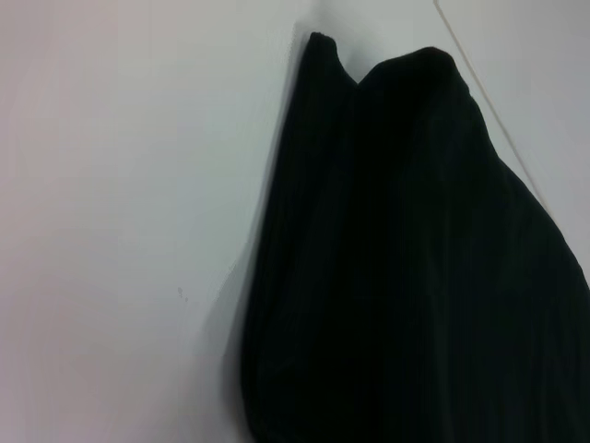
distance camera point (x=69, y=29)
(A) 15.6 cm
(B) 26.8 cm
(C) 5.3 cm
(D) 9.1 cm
A
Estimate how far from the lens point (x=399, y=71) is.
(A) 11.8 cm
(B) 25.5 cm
B
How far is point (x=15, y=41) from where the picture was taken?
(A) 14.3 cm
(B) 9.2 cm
A
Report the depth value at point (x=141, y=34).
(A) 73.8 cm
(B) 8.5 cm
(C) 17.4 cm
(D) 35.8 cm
C
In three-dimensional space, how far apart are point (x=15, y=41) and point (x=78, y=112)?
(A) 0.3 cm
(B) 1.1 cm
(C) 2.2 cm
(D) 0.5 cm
C
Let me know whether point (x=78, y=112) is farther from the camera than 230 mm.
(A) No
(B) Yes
A
